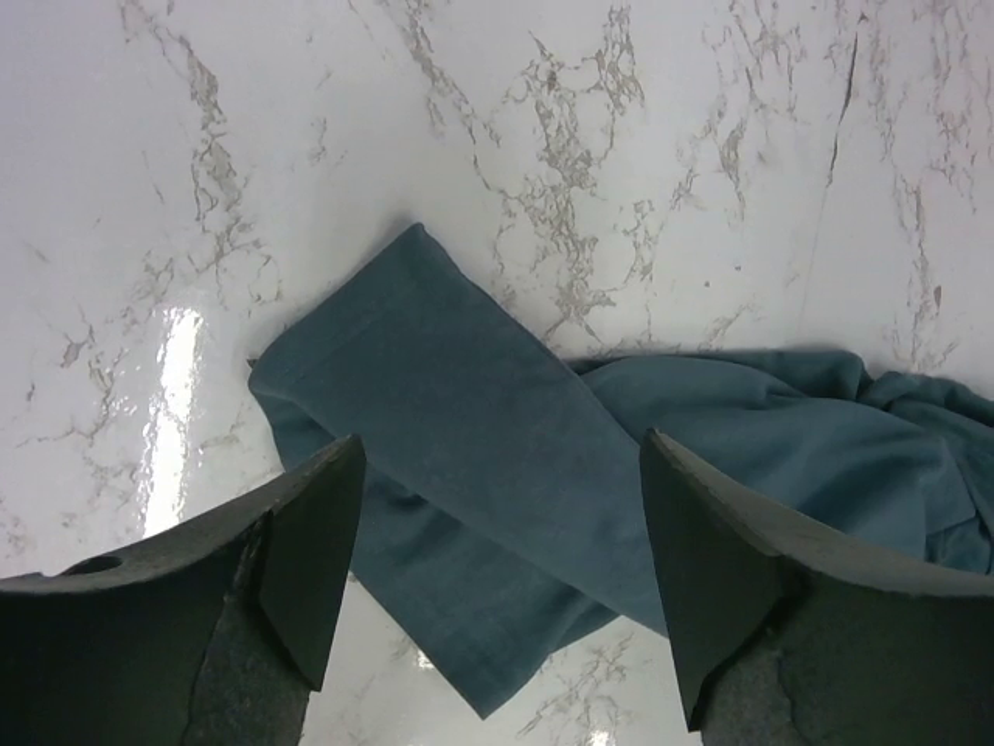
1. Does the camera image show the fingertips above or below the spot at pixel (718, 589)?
The fingertips appear above the spot at pixel (718, 589) in the camera image.
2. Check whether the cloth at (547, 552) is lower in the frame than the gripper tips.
Yes.
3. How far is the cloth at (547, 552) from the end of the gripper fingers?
14.8 centimeters, roughly.
